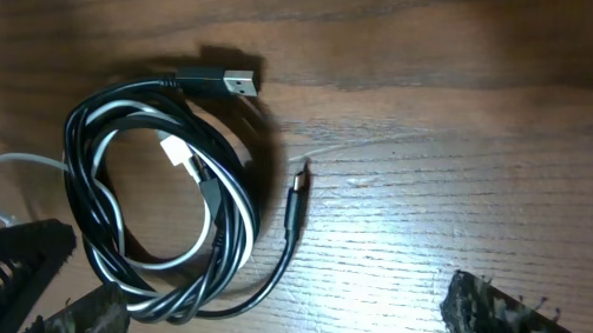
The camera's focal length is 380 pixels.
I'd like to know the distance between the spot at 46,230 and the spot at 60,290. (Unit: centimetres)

10.5 cm

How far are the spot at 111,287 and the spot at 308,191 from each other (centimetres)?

9.8 cm

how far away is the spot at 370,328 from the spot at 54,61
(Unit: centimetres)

21.3 cm

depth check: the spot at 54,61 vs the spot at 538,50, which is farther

the spot at 54,61

